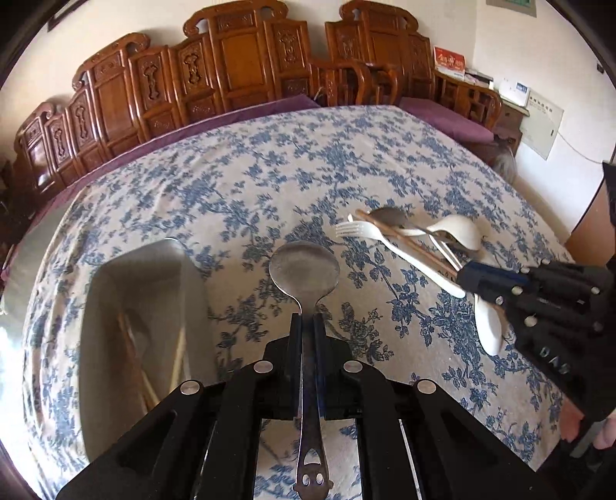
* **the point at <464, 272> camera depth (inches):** 5.5
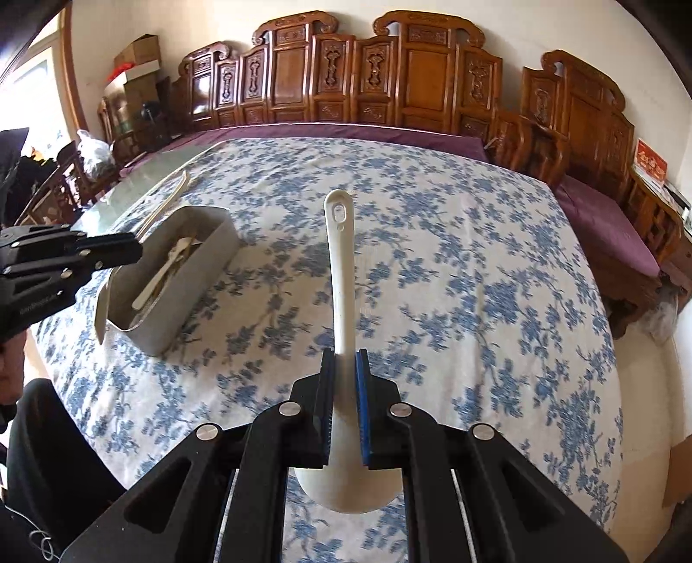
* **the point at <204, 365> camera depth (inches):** 9.3
